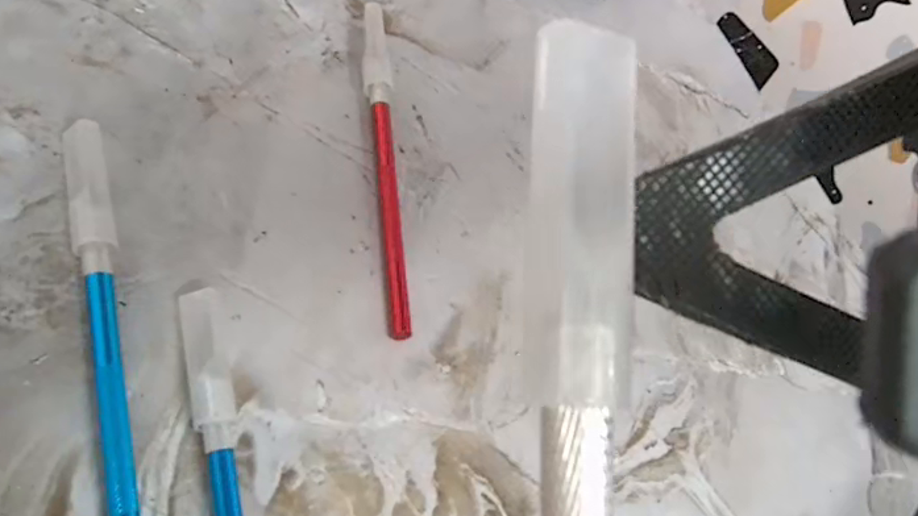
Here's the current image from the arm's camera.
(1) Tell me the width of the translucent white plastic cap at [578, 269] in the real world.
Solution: Around 12 mm.
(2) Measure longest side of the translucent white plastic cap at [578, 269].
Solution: Around 40 mm.
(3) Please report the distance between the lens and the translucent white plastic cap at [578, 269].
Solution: Around 97 mm.
